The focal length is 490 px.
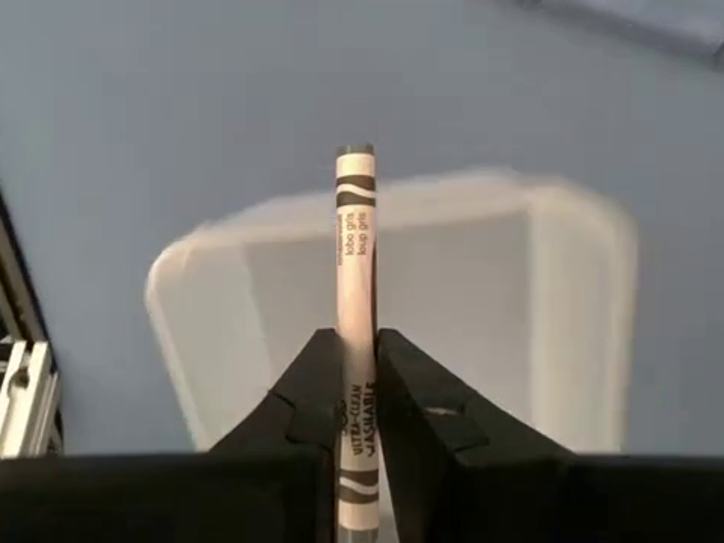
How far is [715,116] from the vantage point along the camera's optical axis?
166 mm

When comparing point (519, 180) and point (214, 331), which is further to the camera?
point (214, 331)

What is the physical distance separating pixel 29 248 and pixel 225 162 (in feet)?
0.352

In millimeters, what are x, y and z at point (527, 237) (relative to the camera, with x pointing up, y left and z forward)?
(13, -60, 187)

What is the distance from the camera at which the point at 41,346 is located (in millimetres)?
230

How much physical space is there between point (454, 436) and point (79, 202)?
196 mm

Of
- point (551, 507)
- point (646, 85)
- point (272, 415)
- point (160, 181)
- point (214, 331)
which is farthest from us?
point (214, 331)

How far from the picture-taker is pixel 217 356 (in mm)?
223

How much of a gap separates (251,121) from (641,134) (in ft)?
0.440

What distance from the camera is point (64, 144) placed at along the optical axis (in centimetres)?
18.9

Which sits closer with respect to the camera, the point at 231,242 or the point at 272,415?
the point at 272,415

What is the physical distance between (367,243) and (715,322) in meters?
0.164

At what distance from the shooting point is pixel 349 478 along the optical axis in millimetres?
95

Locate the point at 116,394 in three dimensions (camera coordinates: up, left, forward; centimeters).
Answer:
(-6.3, 12.6, 24.1)

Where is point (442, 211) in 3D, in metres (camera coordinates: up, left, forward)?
(0.022, -0.029, 0.185)

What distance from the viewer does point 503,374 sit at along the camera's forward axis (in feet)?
0.693

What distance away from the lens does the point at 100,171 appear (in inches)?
7.56

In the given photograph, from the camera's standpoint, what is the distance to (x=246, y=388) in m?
0.228

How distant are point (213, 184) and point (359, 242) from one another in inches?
4.40

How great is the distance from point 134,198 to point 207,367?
3.32 inches

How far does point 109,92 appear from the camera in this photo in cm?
17.9

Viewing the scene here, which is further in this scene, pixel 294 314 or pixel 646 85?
pixel 294 314

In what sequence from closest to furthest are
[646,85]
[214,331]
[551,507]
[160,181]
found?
1. [551,507]
2. [646,85]
3. [160,181]
4. [214,331]
